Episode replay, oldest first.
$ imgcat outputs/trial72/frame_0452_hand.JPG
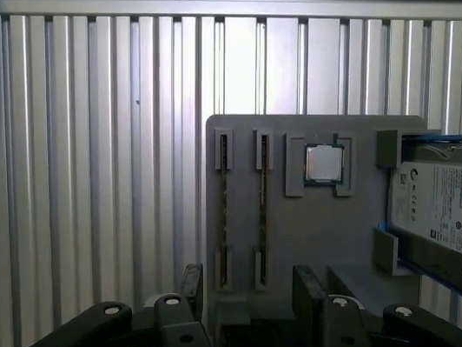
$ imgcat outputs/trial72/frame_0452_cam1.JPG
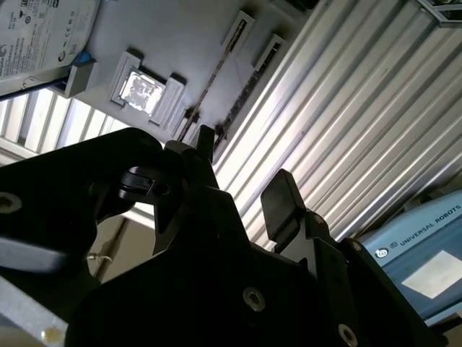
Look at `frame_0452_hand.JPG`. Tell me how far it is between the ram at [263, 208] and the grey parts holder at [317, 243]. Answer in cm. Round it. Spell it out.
Six centimetres
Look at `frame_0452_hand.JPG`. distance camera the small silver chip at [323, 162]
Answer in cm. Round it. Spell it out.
Thirty-one centimetres
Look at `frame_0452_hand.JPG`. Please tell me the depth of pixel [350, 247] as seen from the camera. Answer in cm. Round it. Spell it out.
Thirty-three centimetres
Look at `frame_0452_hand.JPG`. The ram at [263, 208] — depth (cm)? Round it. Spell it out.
Thirty-two centimetres
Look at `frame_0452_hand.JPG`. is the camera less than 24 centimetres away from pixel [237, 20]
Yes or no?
No
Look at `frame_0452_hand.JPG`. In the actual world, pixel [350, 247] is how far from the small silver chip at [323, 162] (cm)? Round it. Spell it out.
Nine centimetres
